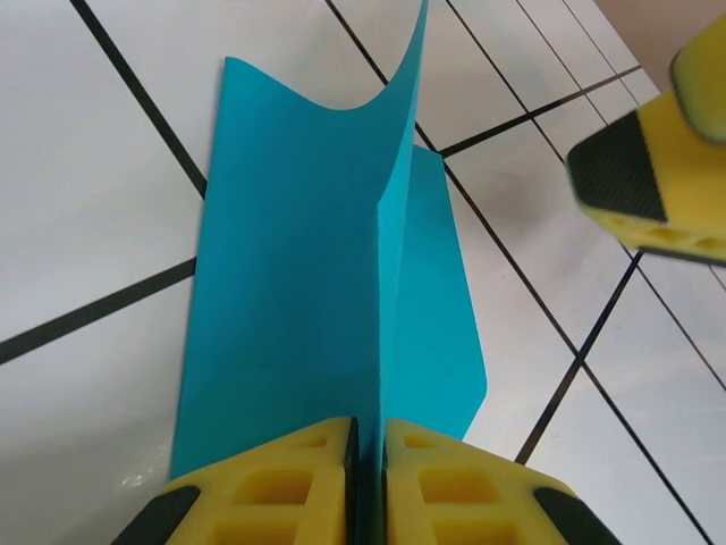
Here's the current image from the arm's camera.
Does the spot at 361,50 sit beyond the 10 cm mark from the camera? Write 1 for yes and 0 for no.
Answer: 1
